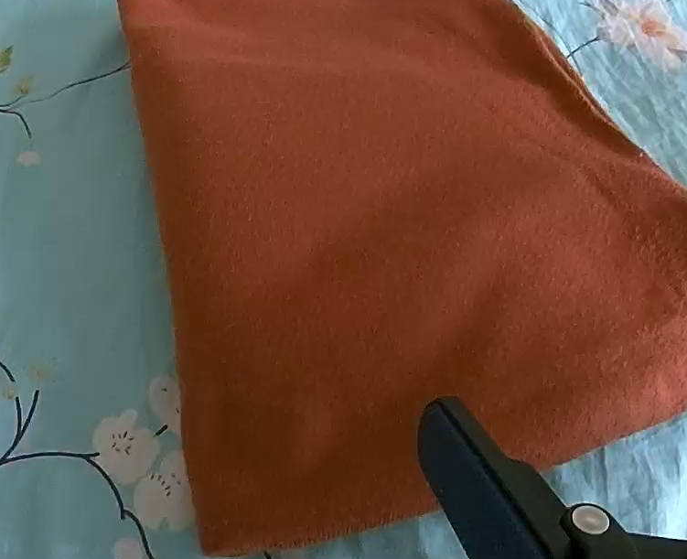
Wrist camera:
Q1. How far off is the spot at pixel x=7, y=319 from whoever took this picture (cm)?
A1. 20.5 cm, roughly.

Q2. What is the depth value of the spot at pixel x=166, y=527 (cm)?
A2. Depth: 16.9 cm.

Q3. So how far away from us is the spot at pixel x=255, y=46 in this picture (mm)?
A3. Maybe 254 mm.

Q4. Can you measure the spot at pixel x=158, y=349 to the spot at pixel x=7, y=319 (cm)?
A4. About 6.9 cm.

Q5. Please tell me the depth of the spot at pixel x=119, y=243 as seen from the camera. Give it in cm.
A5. It's about 23.2 cm away.

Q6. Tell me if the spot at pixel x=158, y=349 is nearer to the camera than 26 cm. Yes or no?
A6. Yes

